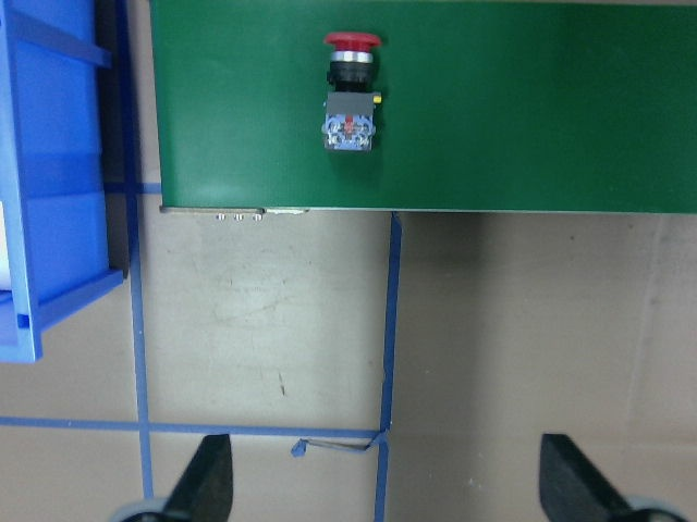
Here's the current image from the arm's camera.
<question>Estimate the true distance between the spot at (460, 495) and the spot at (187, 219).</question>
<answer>385 millimetres</answer>
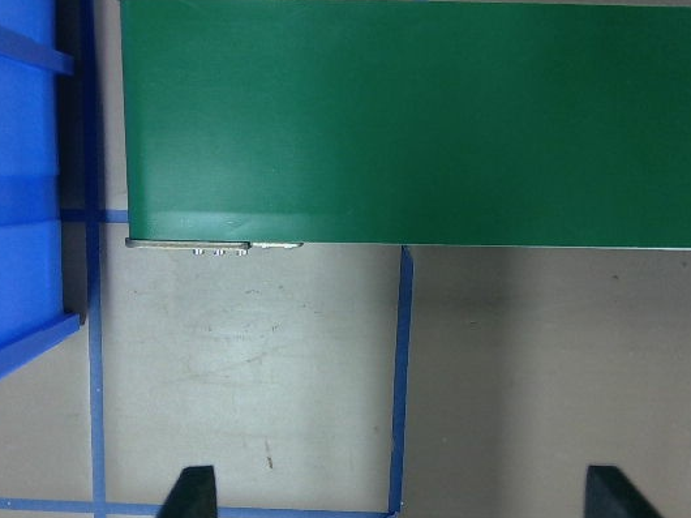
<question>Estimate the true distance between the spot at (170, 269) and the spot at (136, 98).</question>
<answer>138 millimetres</answer>
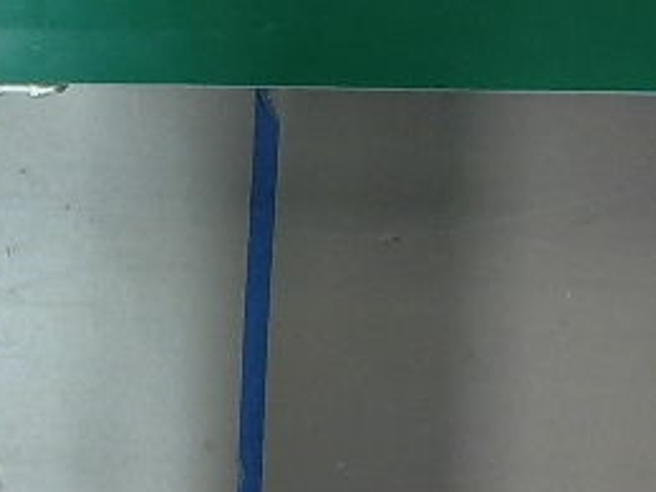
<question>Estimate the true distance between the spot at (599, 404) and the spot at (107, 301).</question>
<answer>206 millimetres</answer>
